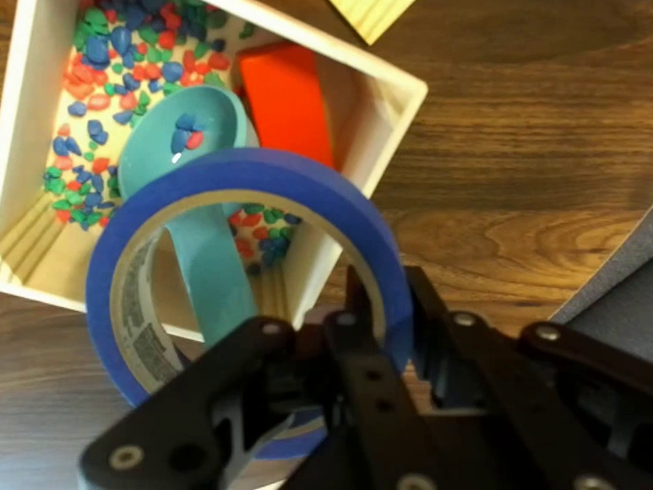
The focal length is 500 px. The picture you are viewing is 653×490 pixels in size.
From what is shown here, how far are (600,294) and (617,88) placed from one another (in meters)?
1.109

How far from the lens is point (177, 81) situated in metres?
0.213

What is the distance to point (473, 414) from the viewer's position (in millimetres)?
99

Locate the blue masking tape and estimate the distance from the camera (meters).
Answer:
(258, 171), 0.125 meters

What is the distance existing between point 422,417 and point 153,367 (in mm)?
98

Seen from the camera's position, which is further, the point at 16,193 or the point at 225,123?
the point at 225,123

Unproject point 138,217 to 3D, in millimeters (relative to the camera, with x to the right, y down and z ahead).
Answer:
(-50, -7, 129)

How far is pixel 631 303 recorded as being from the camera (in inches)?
46.68

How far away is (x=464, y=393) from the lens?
0.379ft

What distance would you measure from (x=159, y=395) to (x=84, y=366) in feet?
0.733

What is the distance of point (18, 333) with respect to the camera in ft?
0.877

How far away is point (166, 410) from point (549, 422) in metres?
0.068

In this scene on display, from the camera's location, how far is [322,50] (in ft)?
0.539

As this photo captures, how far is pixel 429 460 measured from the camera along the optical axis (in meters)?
0.076

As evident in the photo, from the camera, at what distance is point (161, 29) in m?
0.202

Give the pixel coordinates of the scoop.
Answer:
(211,266)

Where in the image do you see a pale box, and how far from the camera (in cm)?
[3,171], 16.6 cm

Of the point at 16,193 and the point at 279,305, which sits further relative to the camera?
the point at 279,305

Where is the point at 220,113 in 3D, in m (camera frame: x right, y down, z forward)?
(-0.046, -0.057, 0.214)

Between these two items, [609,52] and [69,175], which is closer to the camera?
[69,175]
